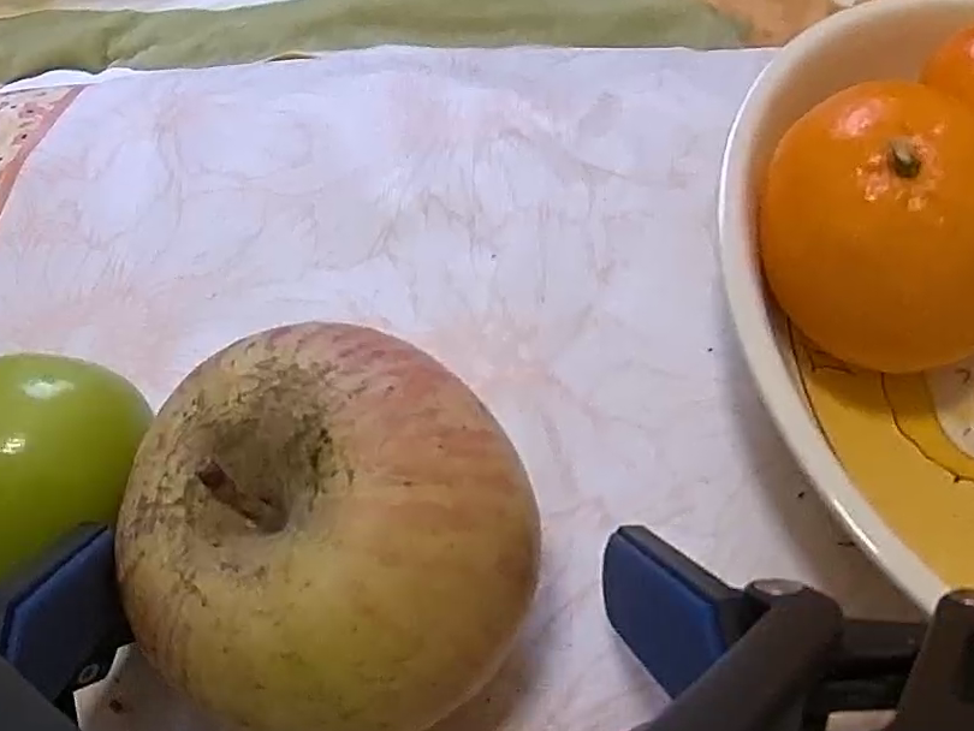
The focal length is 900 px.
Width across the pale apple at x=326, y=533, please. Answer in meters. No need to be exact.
~0.07 m
